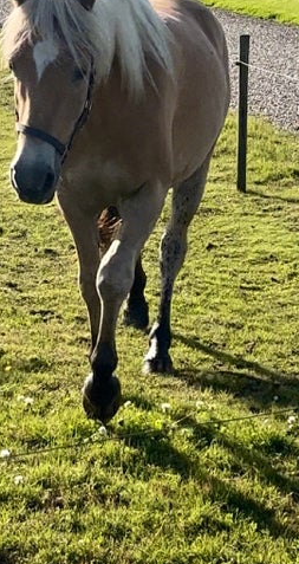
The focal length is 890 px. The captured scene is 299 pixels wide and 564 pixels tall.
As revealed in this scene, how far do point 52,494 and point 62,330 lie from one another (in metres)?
2.04

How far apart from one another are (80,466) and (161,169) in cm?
152

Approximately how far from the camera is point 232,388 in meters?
5.36

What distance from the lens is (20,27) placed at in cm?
387

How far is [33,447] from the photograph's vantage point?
452 centimetres

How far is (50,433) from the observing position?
461cm

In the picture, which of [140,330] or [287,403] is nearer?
[287,403]

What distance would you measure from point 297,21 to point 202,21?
1525 centimetres

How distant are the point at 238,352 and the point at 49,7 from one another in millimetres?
2771

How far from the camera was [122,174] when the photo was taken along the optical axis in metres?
4.46

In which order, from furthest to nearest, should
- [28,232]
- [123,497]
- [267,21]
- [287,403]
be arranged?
[267,21] > [28,232] > [287,403] > [123,497]

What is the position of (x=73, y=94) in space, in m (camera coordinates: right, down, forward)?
(-0.33, -0.83, 3.89)

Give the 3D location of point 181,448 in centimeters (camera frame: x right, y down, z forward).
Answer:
(15, 82, 454)

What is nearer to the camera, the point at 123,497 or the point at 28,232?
the point at 123,497

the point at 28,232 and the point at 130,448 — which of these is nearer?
the point at 130,448

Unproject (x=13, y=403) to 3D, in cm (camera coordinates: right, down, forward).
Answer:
(-75, 67, 499)

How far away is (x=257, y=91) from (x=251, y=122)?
96.9 inches

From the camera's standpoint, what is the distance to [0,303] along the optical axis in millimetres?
6507

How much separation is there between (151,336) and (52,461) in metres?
1.46

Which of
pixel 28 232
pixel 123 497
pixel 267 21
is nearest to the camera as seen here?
pixel 123 497

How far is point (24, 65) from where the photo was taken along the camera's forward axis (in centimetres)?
388

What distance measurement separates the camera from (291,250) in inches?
302

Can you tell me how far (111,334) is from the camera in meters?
4.49
